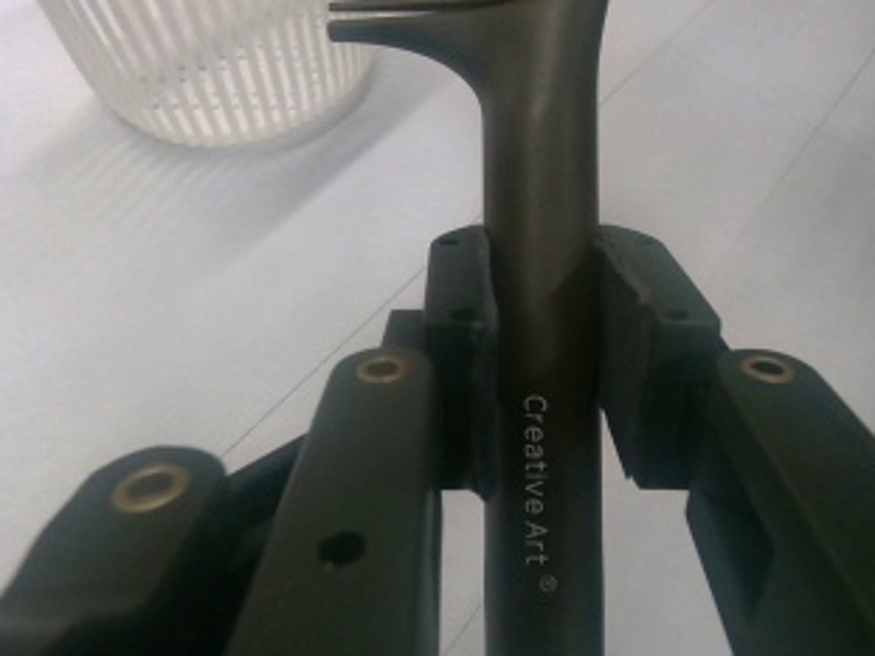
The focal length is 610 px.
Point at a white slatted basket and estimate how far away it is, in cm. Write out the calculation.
Pixel: (218, 71)
Opposite edges: (85, 73), (367, 73)
Apparent size = 367 − 85 = 282 px
True size ≈ 10.7 cm
Depth = focal length × true size / apparent size = 610 × 10.7 / 282 = 23.1 cm
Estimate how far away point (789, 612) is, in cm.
5.6
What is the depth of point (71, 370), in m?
0.202
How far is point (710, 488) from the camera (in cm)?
7.6
